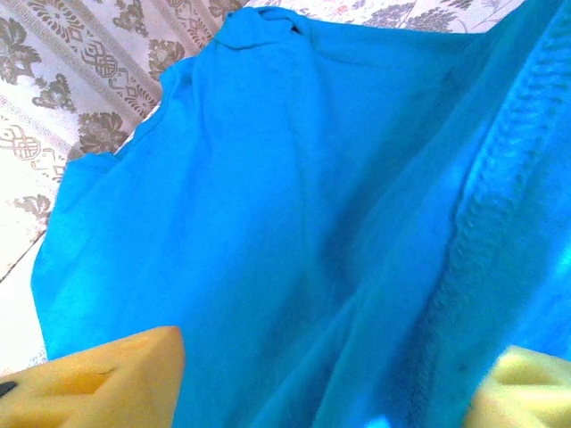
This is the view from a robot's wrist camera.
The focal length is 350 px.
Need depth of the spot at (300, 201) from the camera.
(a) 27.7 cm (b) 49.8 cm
a
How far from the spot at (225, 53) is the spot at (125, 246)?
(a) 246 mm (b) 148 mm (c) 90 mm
a
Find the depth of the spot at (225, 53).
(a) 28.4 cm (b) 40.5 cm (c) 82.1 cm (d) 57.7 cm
b
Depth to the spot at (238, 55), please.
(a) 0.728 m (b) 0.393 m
b
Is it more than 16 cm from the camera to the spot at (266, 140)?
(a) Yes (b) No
a
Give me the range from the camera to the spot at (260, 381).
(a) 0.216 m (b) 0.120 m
a
